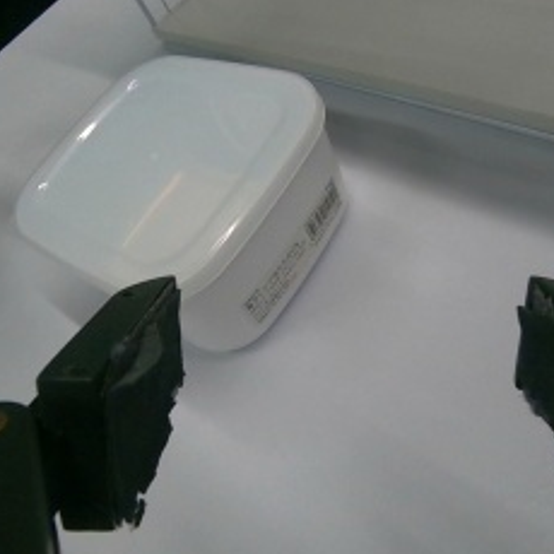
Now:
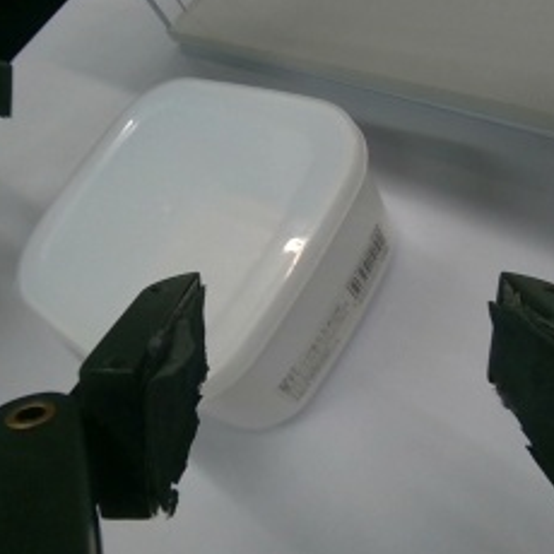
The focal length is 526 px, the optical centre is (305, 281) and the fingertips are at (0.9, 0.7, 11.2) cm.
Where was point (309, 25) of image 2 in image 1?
[280, 27]
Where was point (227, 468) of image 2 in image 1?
[195, 390]
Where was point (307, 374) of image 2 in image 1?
[268, 299]
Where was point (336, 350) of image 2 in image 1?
[295, 282]
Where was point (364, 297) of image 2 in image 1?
[320, 239]
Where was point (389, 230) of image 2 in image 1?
[341, 187]
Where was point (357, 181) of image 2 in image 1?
[313, 138]
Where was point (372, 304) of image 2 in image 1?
[326, 252]
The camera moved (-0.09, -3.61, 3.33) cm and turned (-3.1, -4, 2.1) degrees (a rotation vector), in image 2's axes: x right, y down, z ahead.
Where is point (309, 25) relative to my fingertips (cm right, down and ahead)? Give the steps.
Same point in image 1: (280, 27)
Lens distortion: small
Without the rotation = (280, 27) rotated by (3.1, 4, -2.1) degrees = (306, -8)
Disparity in y = -8 - 25 = -33 px
Pixels from centre = -8 - 281 = -289 px
Depth = (focal length * move down - pixels from centre * move ahead) / disparity = (526 * (-3.61) - (-289) * 3.33) / (-33) = (-1898.86 - (-962.37)) / (-33) = -936.49 / (-33) = 28.4 cm
Right of the camera = (x - centre x) * depth / focal length = (309 - 305) * 28.4 / 526 = 0.2 cm
Down from the camera = (y - centre y) * depth / focal length = (25 - 281) * 28.4 / 526 = -13.8 cm
Offset = (right, down, depth) - fingertips = (0.2, -13.8, 28.4) - (0.9, 0.7, 11.2) = (-0.7, -14.5, 17.2) cm
Between the fingers? no
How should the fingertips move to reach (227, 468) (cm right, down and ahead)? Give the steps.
Same point in image 1: (195, 390)
Lens distortion: small
Without the rotation = (195, 390) rotated by (3.1, 4, -2.1) degrees = (237, 363)
Disparity in y = 363 - 468 = -105 px
Pixels from centre = 363 - 281 = 82 px
Depth = (focal length * move down - pixels from centre * move ahead) / disparity = (526 * (-3.61) - 82 * 3.33) / (-105) = (-1898.86 - 273.06) / (-105) = -2171.92 / (-105) = 20.7 cm
Right of the camera = (x - centre x) * depth / focal length = (227 - 305) * 20.7 / 526 = -3.1 cm
Down from the camera = (y - centre y) * depth / focal length = (468 - 281) * 20.7 / 526 = 7.4 cm
Offset = (right, down, depth) - fingertips = (-3.1, 7.4, 20.7) - (0.9, 0.7, 11.2) = (-4.0, 6.7, 9.5) cm
Between the fingers? no
